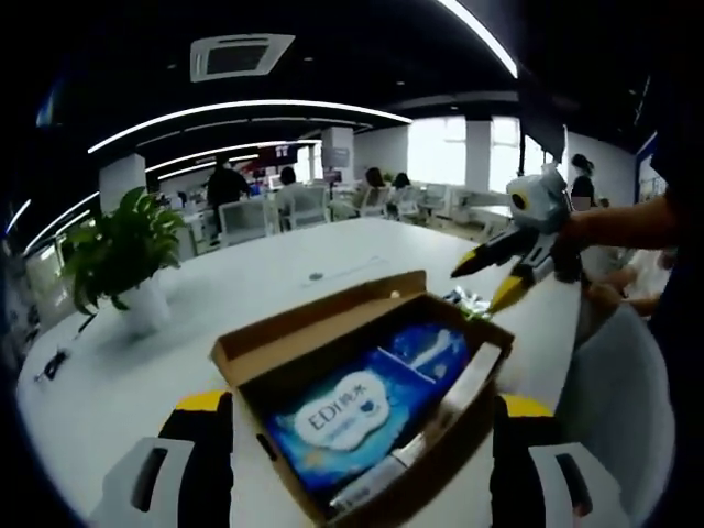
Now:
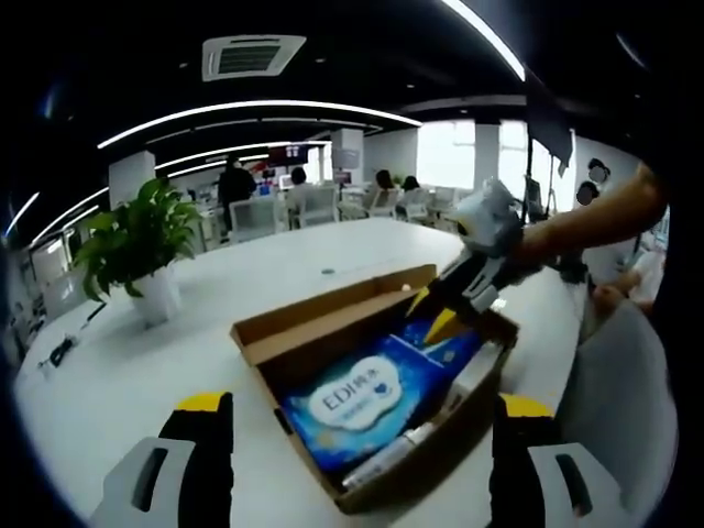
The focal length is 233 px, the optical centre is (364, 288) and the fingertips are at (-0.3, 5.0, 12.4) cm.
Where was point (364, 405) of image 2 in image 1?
[351, 424]
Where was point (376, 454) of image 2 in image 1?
[364, 475]
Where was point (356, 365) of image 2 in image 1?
[343, 381]
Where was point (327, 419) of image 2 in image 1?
[313, 439]
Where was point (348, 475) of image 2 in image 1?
[335, 496]
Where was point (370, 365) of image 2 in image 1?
[356, 381]
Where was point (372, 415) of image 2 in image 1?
[359, 434]
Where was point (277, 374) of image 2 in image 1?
[262, 392]
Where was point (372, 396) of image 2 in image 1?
[358, 415]
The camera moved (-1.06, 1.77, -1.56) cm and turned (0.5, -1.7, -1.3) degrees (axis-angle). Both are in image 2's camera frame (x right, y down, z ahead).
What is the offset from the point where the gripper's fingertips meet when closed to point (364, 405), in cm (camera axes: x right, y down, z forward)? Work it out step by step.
Match in image 1: (351, 424)
Lens distortion: too large to triangulate
Estimated depth ≈ 22.4 cm
Right of the camera ≈ 0.0 cm
Down from the camera ≈ 12.2 cm
Offset = (right, down, depth) - fingertips = (0.0, 12.2, 22.4) - (-0.3, 5.0, 12.4) = (0.3, 7.2, 10.0) cm
If I closed now, would that point be between the fingertips? no
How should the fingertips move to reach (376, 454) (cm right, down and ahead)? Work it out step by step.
Match in image 1: (364, 475)
Lens distortion: too large to triangulate
Estimated depth ≈ 17.9 cm
Right of the camera ≈ 1.1 cm
Down from the camera ≈ 15.6 cm
Offset = (right, down, depth) - fingertips = (1.1, 15.6, 17.9) - (-0.3, 5.0, 12.4) = (1.4, 10.6, 5.5) cm
If I closed now, would that point be between the fingertips? no
